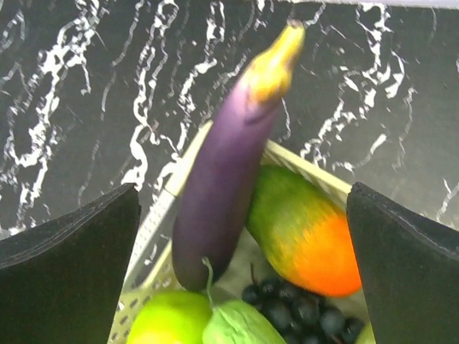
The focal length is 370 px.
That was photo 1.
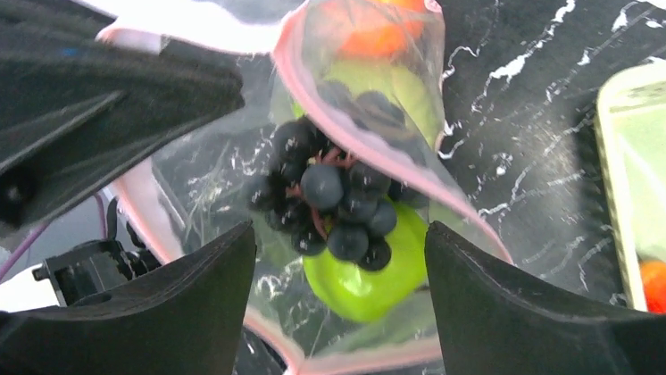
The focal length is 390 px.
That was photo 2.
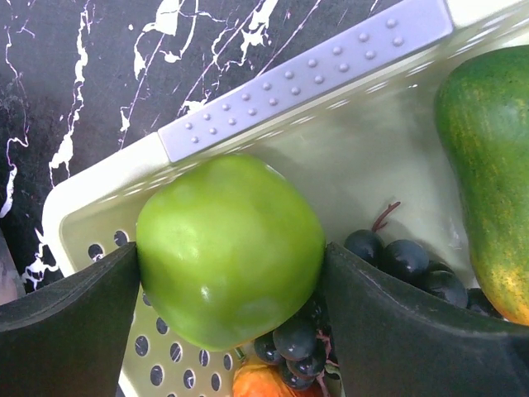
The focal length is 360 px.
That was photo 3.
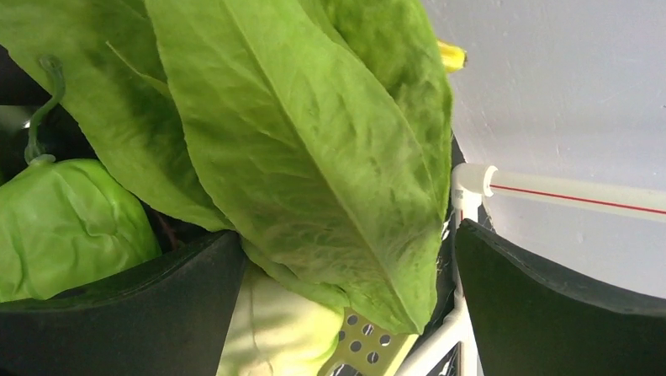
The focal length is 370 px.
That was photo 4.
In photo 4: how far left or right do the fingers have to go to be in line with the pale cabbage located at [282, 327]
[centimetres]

For the pale cabbage located at [282, 327]: 3.1 cm left.

